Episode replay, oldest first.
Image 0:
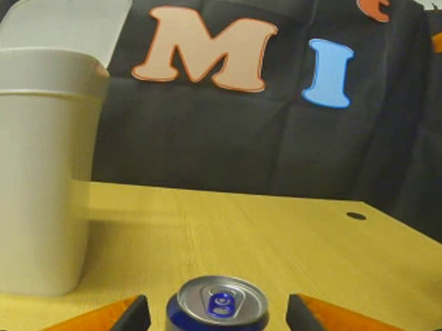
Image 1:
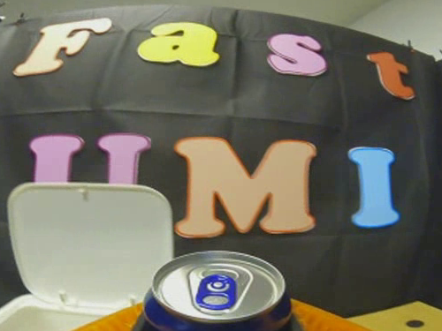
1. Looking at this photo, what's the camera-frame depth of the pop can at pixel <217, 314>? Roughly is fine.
around 94 mm
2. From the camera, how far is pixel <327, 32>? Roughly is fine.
around 817 mm
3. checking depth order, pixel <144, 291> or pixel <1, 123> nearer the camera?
pixel <144, 291>
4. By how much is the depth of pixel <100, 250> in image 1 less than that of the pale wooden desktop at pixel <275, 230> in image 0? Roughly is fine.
253 mm
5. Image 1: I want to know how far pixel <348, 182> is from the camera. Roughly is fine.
around 696 mm
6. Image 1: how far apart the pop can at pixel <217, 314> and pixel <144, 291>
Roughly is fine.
around 245 mm
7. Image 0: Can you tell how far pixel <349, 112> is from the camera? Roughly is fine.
around 799 mm
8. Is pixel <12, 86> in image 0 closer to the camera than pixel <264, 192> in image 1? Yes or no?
yes
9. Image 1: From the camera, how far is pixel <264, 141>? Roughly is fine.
around 685 mm
